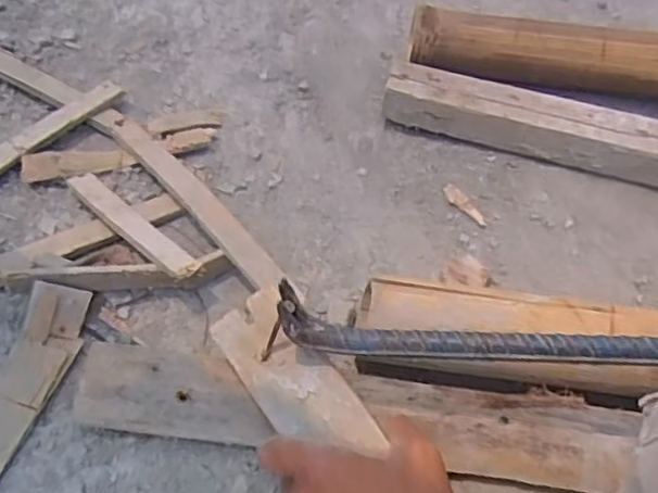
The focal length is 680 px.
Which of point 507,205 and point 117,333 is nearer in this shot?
point 117,333

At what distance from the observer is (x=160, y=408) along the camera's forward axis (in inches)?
18.94

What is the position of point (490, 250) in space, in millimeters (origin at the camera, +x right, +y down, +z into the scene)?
(142, 3, 602)

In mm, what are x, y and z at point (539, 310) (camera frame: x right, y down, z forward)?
(152, 46, 493)

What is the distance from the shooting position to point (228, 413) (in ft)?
1.585

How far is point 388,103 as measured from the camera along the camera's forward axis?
2.157 ft

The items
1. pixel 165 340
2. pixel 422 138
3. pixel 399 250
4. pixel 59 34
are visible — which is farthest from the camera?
pixel 59 34

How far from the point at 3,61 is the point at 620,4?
693 millimetres

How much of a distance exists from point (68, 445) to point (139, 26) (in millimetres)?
472

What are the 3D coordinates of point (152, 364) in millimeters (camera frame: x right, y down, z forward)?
(-128, 85, 494)

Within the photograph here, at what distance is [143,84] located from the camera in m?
0.702

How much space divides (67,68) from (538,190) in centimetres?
49.2

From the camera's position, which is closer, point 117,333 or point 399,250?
point 117,333

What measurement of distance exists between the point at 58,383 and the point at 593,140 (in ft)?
1.652

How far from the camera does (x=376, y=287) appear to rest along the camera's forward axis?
0.506 meters

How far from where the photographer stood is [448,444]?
0.479 m

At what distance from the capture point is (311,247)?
1.962 feet

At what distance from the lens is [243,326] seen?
470 mm

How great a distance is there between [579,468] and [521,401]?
0.059 metres

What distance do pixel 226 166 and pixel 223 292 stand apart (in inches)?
5.43

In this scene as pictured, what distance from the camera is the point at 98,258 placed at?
55.0 cm

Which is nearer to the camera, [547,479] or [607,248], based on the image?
[547,479]

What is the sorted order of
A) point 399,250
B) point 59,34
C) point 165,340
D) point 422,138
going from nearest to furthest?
1. point 165,340
2. point 399,250
3. point 422,138
4. point 59,34
